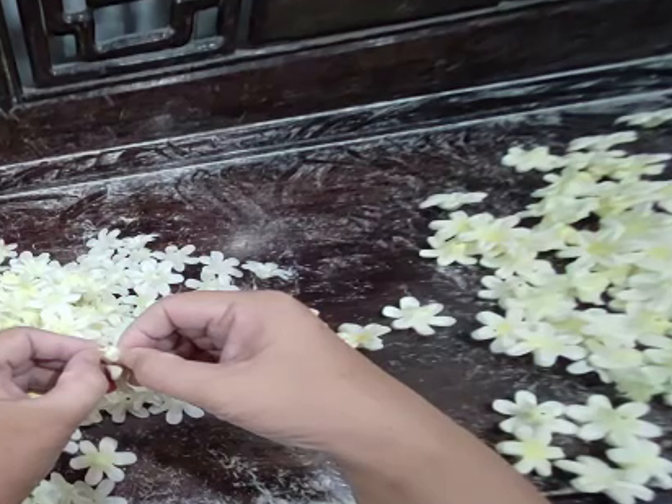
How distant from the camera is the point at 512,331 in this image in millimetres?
379

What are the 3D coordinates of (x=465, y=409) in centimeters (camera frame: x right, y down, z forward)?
(6.9, 11.4, 34.0)

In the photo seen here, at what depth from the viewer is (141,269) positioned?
14.25 inches

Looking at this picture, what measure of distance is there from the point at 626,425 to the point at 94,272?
0.298 metres

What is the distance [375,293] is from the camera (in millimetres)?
401

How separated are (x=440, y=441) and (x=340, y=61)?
438 millimetres

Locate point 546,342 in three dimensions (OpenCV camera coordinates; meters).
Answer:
(0.105, 0.070, 0.374)

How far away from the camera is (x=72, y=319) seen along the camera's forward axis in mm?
283

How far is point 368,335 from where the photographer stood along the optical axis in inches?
14.01

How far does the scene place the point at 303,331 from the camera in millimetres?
196

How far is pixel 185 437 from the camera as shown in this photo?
0.279 m

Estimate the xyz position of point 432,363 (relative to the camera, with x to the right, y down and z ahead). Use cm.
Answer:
(5.5, 8.7, 36.3)

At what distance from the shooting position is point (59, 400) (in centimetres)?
16.1

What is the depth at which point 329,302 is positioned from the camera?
38.8 centimetres
